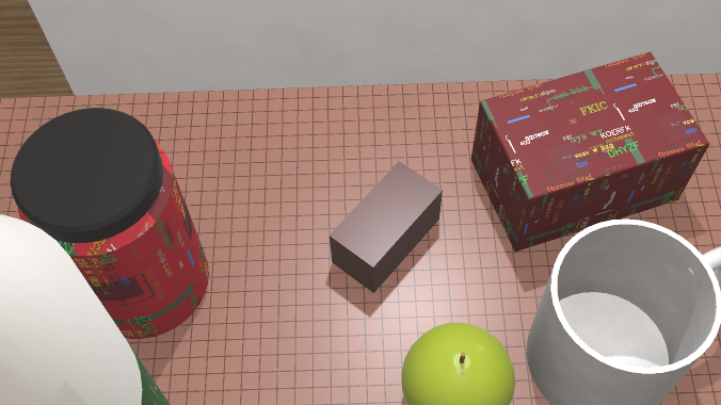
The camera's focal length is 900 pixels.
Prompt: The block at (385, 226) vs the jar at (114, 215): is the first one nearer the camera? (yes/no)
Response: No

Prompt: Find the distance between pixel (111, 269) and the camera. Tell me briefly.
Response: Depth: 44.8 centimetres.

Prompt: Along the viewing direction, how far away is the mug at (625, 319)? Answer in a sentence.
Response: It's 52.9 centimetres away.

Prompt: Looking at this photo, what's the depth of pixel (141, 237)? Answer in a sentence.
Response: Its depth is about 43.9 centimetres.

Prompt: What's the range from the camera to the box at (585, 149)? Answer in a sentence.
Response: It's about 51.5 centimetres away.

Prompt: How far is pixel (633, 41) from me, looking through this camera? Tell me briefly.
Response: Close to 111.0 centimetres.

